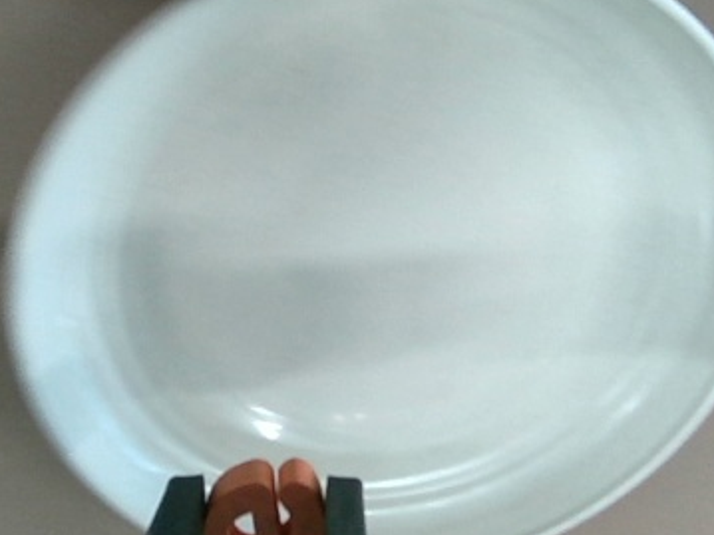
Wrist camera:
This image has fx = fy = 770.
Question: From the beige plate at (474, 221), how far is the point at (68, 356)? Report lengths in cm. Digits only.
Answer: 11.4

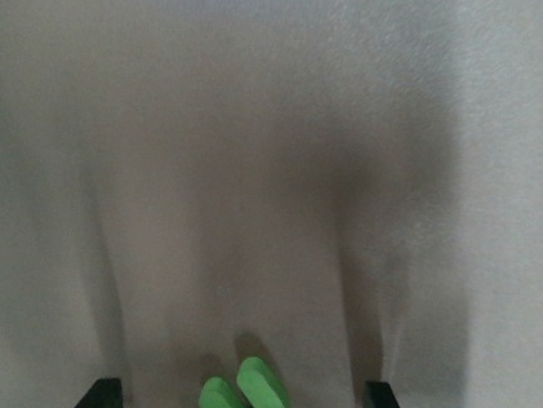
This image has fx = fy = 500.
Question: From the point at (321, 404), how far is the point at (142, 105)? Report lengths in cm. Digits only.
Answer: 10.7

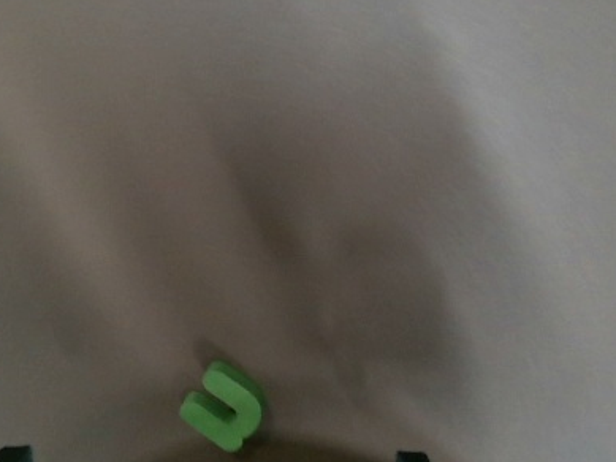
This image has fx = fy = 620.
Question: From the point at (558, 160), how far is the point at (230, 135)? Report lengths in cm. Digits only.
Answer: 9.8

